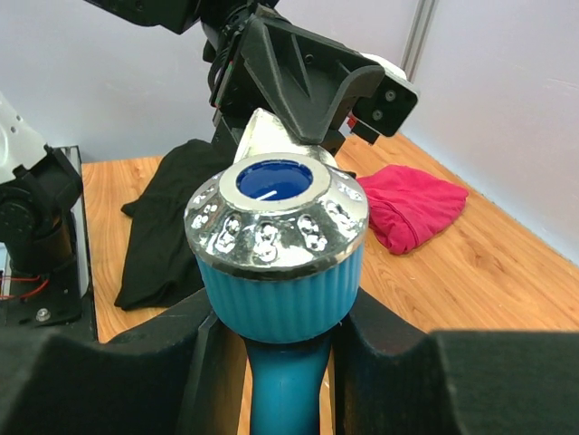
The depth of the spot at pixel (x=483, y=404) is 1.2 in.
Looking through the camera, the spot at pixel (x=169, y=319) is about 3.5 in away.
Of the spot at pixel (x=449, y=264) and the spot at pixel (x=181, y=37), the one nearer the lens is the spot at pixel (x=449, y=264).
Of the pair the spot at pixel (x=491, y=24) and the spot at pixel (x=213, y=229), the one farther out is the spot at pixel (x=491, y=24).
